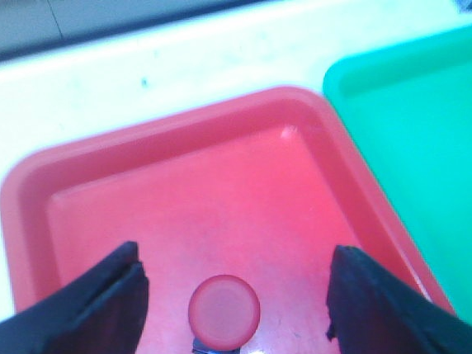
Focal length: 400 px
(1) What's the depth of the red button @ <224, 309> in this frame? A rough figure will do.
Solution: 21 cm
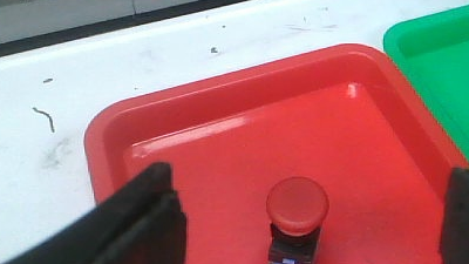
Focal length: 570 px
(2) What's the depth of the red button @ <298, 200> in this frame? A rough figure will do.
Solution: 35 cm
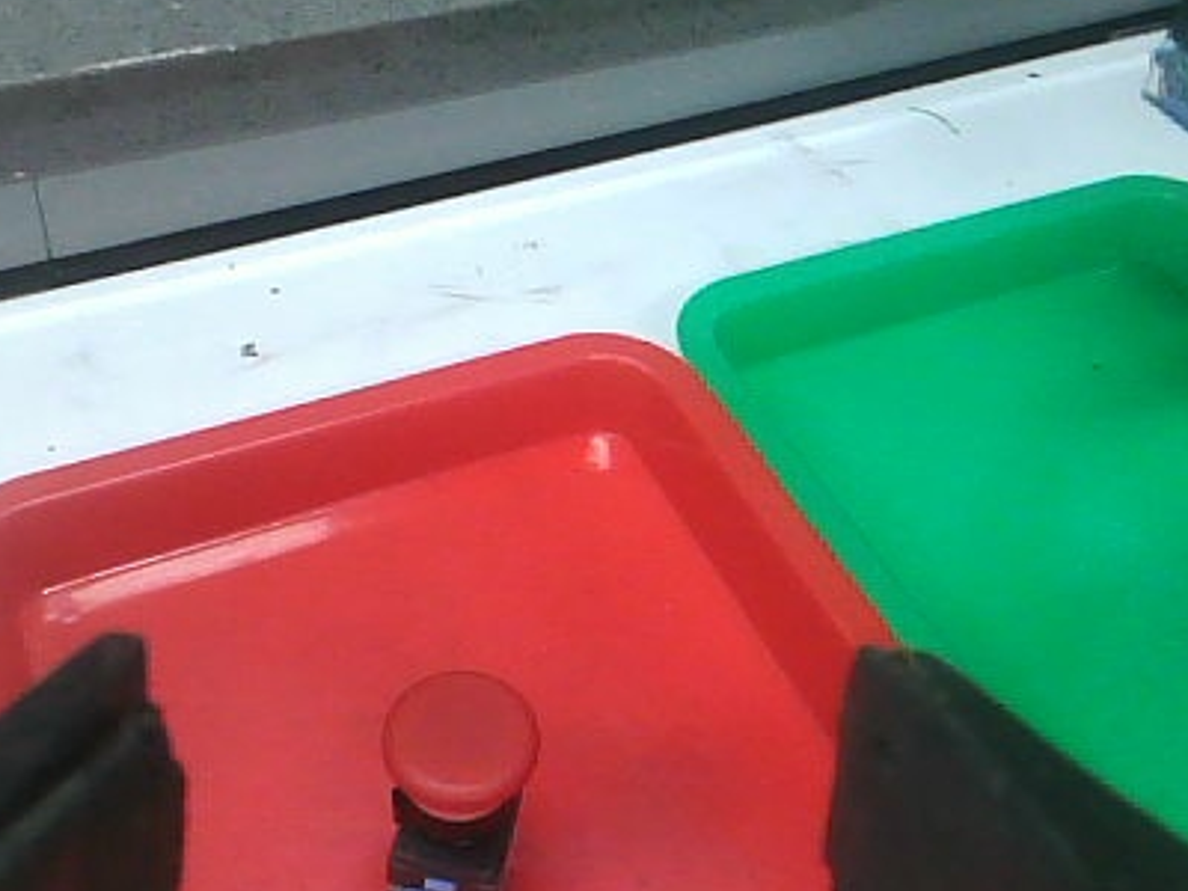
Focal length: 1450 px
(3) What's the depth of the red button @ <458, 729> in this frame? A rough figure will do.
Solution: 35 cm
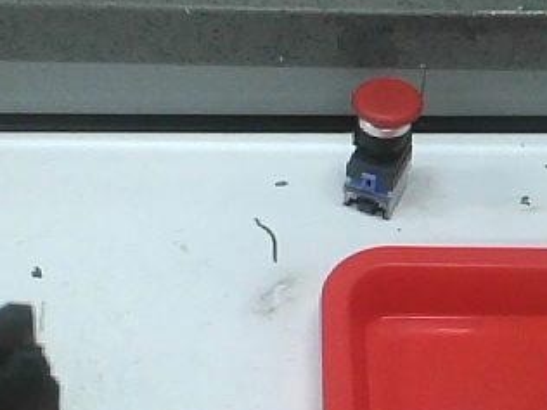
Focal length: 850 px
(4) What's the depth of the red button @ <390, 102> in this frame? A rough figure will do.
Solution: 45 cm
